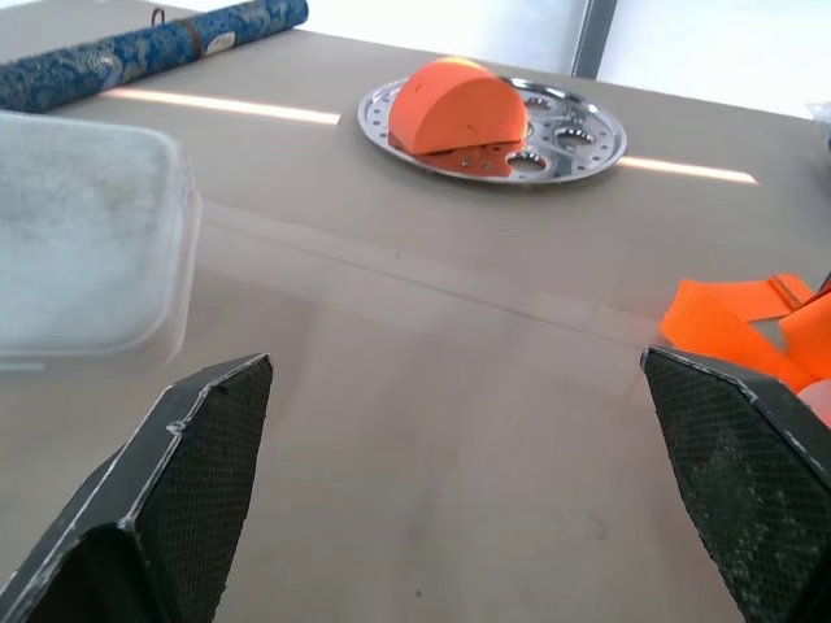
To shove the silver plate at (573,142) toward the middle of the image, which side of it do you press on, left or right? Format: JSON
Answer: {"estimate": "right"}
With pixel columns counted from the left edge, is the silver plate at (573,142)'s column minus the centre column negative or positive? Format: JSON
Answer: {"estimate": "positive"}
